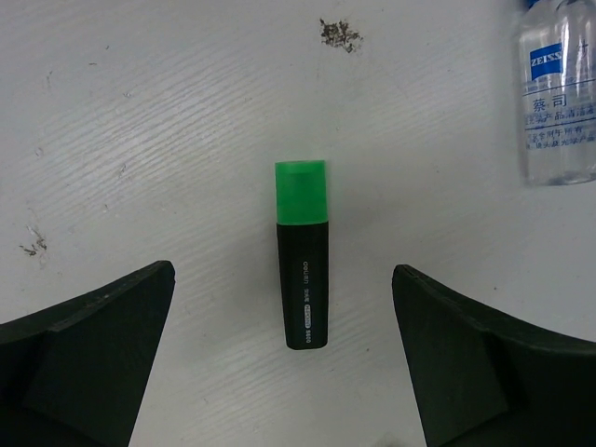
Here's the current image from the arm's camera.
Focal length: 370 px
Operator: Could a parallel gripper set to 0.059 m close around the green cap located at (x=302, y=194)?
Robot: yes
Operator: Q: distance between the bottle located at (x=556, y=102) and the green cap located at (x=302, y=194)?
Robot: They're about 0.130 m apart.
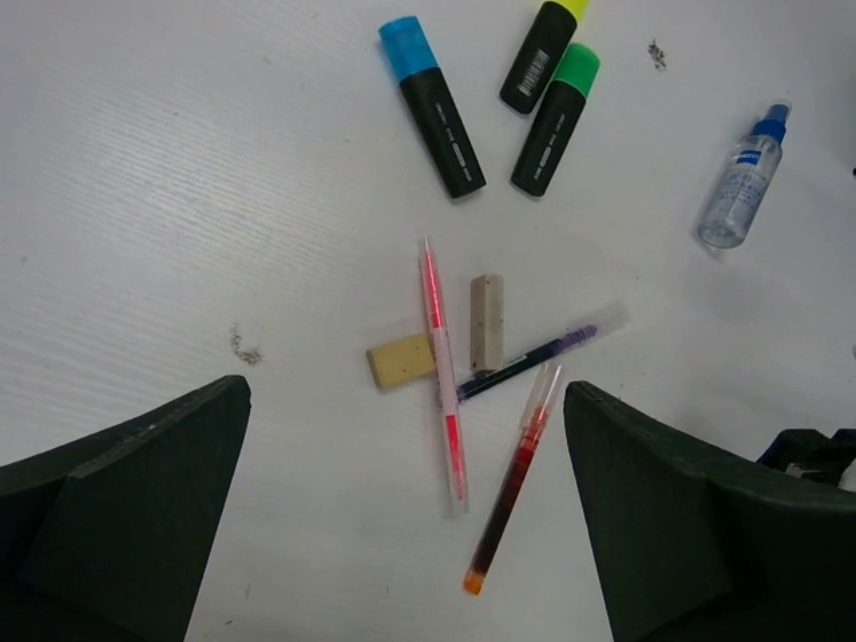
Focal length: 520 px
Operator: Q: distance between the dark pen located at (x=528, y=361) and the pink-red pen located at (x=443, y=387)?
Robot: They're about 0.061 m apart.
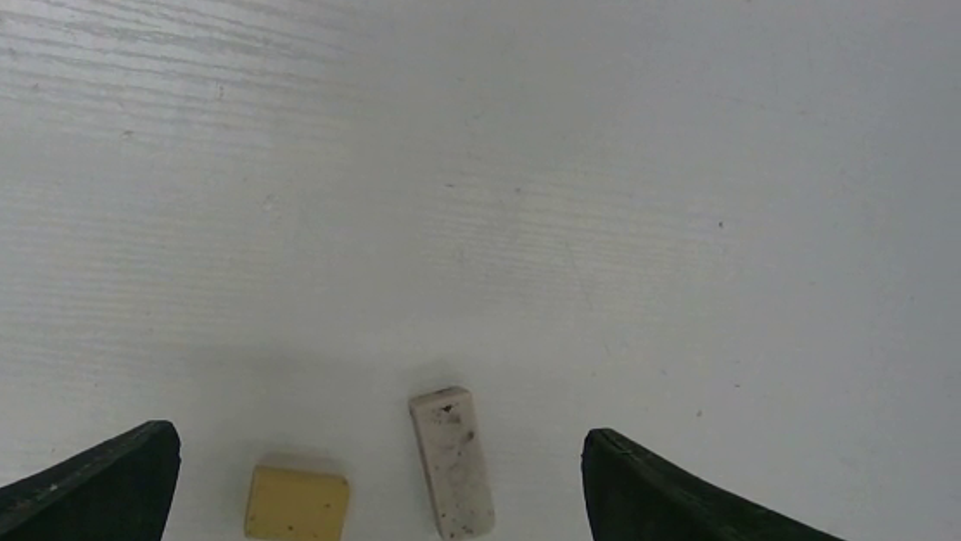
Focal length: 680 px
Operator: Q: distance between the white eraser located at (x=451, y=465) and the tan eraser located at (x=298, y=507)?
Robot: They're about 0.055 m apart.
